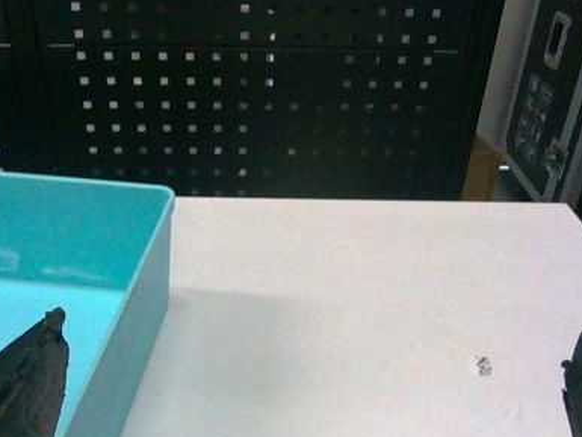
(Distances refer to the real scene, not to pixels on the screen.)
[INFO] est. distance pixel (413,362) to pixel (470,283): 11.4 cm.
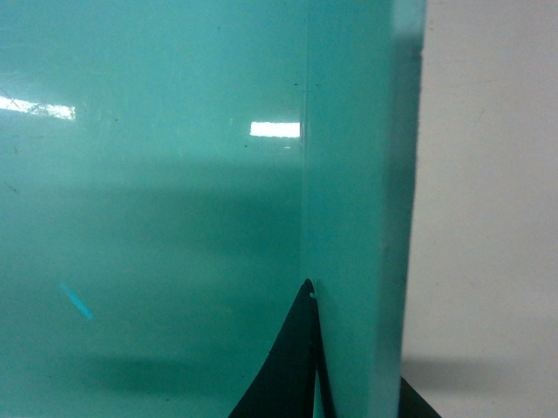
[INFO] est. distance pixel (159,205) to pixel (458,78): 12.6 cm.
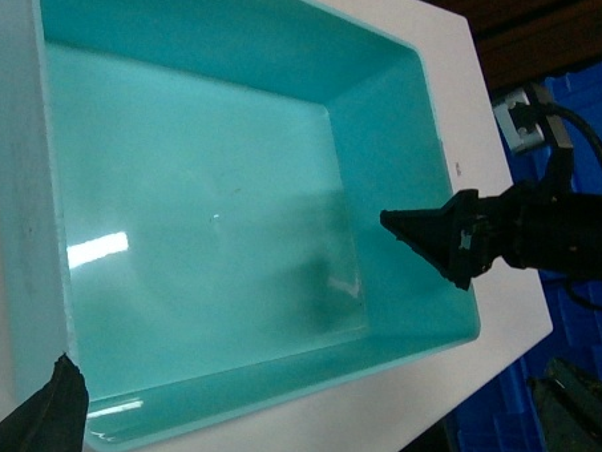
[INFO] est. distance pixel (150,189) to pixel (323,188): 17.3 cm.
